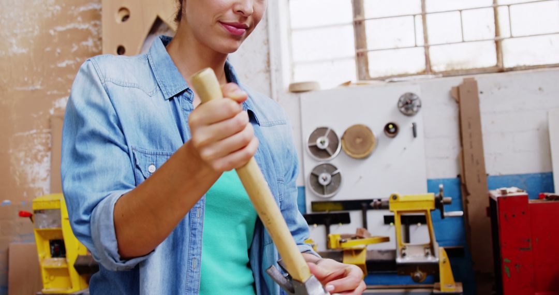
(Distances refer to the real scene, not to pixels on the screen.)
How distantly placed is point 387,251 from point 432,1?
187 centimetres

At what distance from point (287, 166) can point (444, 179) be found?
2235 millimetres

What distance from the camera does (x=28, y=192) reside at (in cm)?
356

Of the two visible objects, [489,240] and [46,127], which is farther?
[46,127]

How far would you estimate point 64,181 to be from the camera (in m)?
0.73

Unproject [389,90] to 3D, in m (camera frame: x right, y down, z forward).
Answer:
(0.75, -0.38, 3.19)

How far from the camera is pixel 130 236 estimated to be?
657 mm

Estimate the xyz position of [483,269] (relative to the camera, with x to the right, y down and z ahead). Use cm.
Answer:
(128, 77, 296)

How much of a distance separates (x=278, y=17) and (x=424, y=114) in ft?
4.05

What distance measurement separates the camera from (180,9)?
105 centimetres

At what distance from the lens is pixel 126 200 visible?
644 mm

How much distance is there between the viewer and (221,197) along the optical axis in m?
0.90

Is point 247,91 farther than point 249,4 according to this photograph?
Yes

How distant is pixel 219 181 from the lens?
0.90m

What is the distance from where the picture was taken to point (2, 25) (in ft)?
12.0

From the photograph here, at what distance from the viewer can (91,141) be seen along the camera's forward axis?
29.3 inches

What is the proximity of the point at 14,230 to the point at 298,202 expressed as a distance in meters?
2.17

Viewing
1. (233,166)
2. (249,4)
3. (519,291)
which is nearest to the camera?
(233,166)

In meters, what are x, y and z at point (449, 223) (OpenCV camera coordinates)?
(1.11, 0.50, 3.07)

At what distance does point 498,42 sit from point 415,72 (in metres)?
0.60

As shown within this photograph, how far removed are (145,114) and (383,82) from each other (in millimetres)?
2665

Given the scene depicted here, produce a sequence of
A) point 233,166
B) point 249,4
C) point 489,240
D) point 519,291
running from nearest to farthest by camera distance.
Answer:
point 233,166
point 249,4
point 519,291
point 489,240

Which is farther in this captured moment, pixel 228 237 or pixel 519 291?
pixel 519 291
